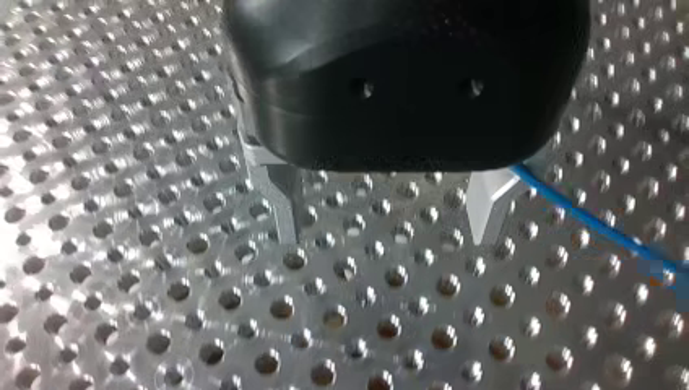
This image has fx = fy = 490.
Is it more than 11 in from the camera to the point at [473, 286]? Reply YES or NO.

NO

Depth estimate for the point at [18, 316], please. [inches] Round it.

Around 7 in.

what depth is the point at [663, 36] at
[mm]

Somewhere near 262 mm.

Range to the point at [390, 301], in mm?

Somewhere near 187 mm.

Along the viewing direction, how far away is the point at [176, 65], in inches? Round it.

It's about 10 in away.

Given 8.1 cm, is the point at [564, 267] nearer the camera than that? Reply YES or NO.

NO

